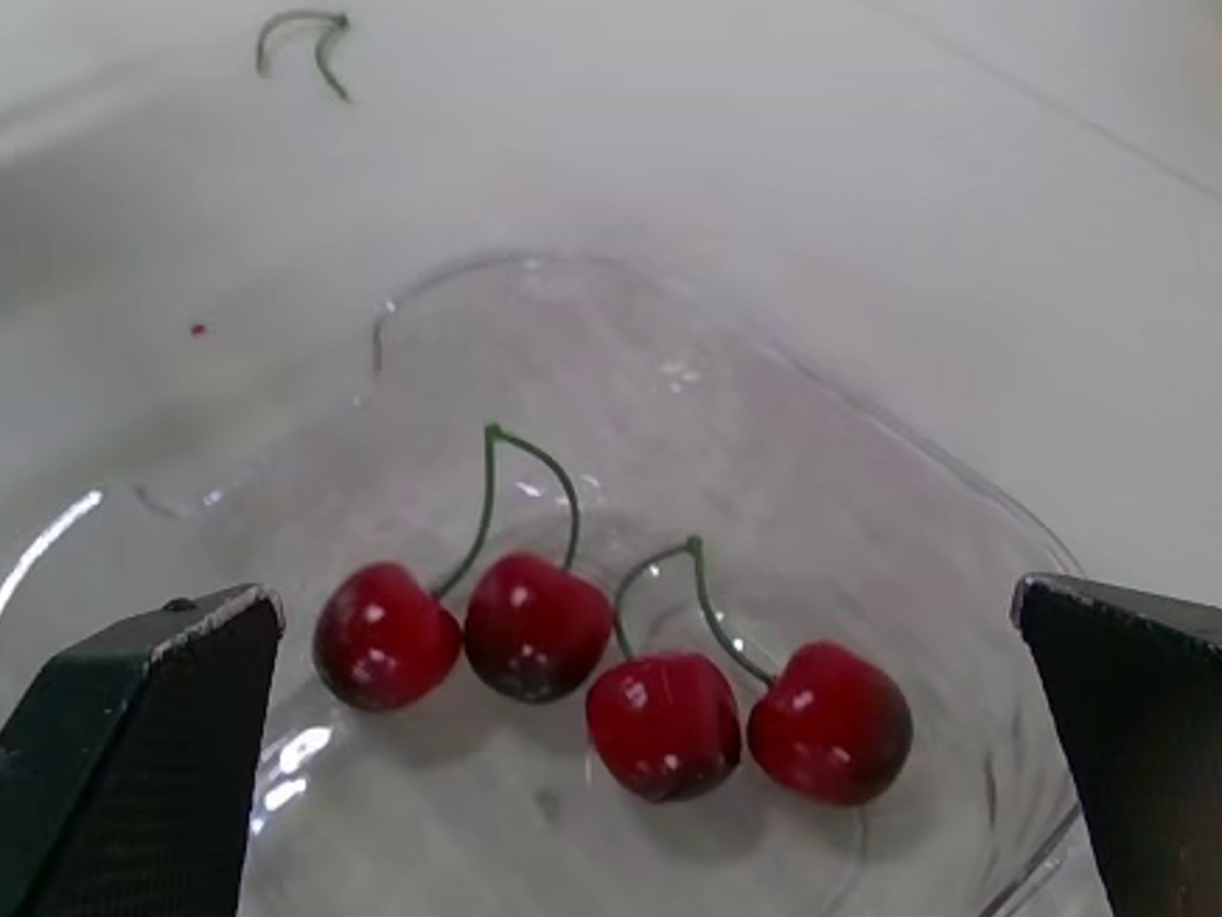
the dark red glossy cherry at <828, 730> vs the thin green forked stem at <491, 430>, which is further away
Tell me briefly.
The thin green forked stem is farther.

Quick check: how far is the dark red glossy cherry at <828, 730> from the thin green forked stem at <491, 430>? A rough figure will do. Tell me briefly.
It comes to 119 mm.

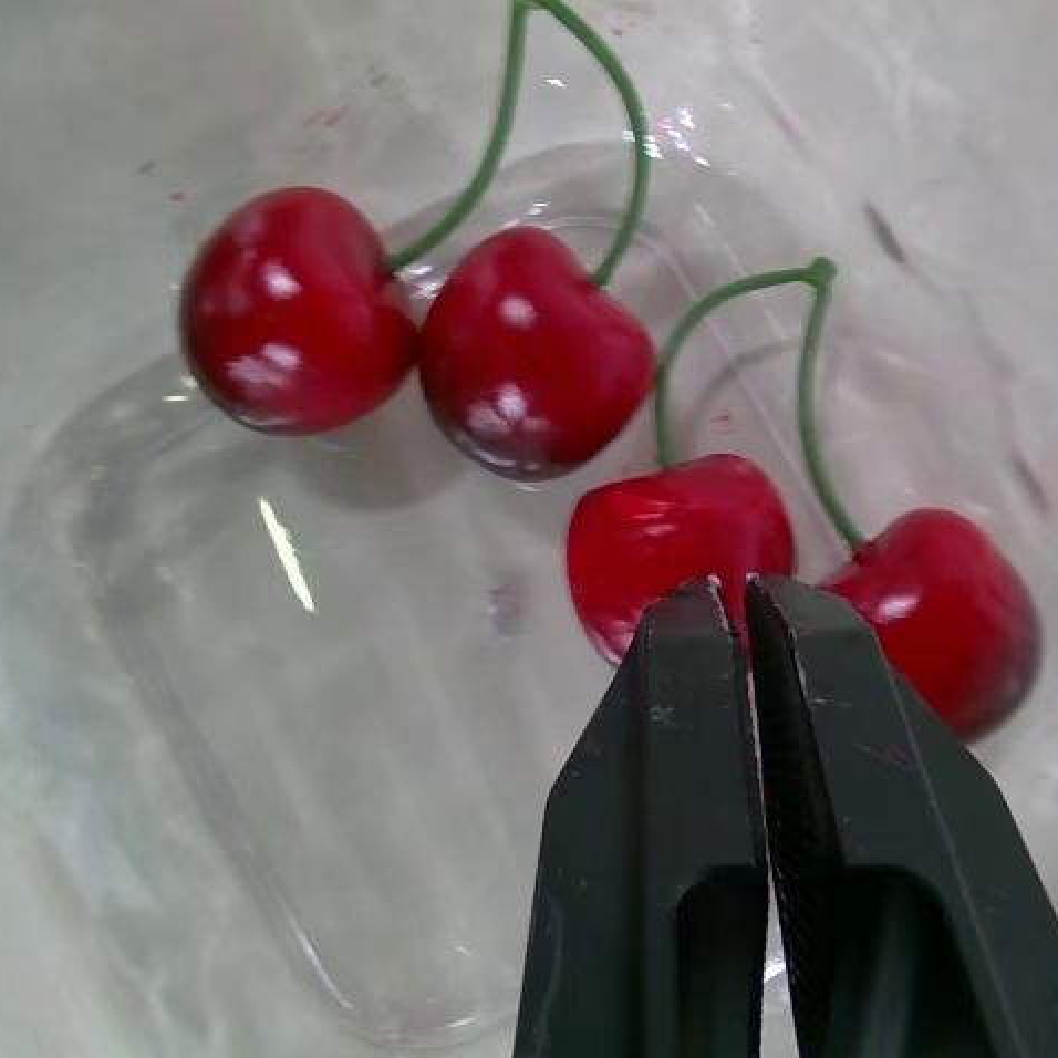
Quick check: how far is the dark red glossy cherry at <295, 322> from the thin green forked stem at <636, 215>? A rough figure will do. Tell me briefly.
It comes to 51 mm.

